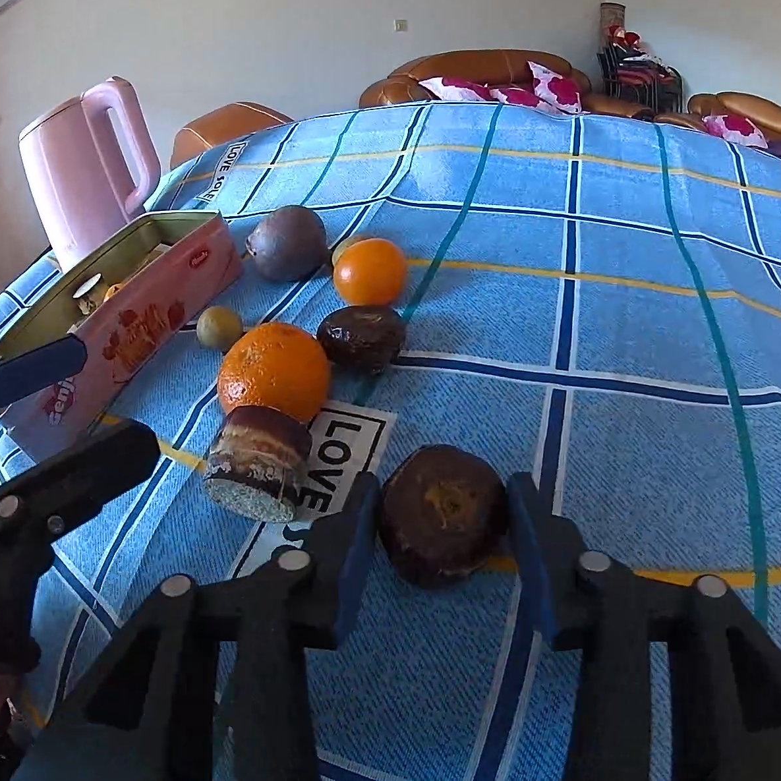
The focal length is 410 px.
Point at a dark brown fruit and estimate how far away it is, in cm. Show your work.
Position in the image: (443, 508)
Endpoints: (390, 475), (489, 556)
Apparent size = √((489 - 390)² + (556 - 475)²) = 128 px
Physical size ≈ 3.5 cm
Distance from the camera = focal length · physical size / apparent size = 410 · 3.5 / 128 = 11.2 cm
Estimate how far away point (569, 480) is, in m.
0.129
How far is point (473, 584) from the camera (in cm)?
10.9
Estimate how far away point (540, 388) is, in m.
0.158
